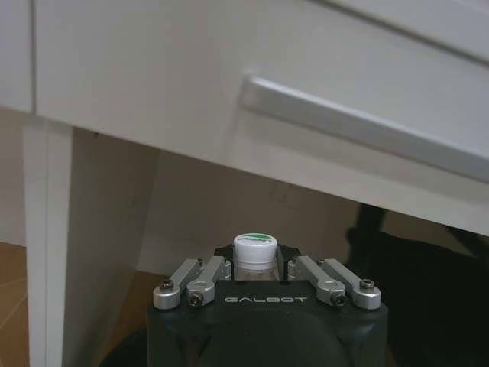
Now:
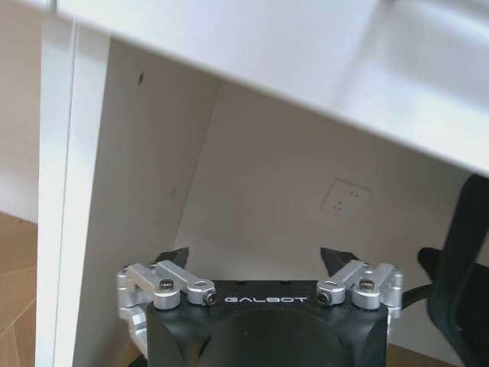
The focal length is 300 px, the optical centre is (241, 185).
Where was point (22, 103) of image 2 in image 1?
out of view
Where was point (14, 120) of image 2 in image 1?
out of view
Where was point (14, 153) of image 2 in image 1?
out of view
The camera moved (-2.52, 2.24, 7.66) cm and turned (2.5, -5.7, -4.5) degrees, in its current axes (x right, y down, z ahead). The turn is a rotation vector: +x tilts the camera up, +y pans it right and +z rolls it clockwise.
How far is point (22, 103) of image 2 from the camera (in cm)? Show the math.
Match in image 1: out of view, so can't triangulate
Depth by eye ≈ 68.6 cm
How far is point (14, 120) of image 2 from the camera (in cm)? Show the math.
Match in image 1: out of view, so can't triangulate
Depth by eye ≈ 70.5 cm
